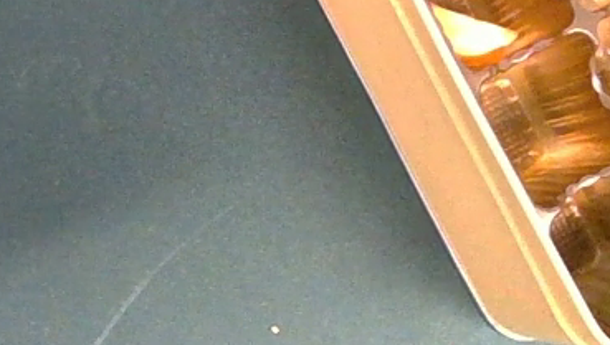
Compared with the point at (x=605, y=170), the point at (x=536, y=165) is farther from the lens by 3cm.
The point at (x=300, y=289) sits 24cm from the camera.
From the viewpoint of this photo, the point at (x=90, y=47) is 23cm away.
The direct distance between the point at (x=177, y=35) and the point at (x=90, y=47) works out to 3cm.
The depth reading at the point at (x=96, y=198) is 22cm.
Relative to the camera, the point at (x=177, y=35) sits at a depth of 24cm.
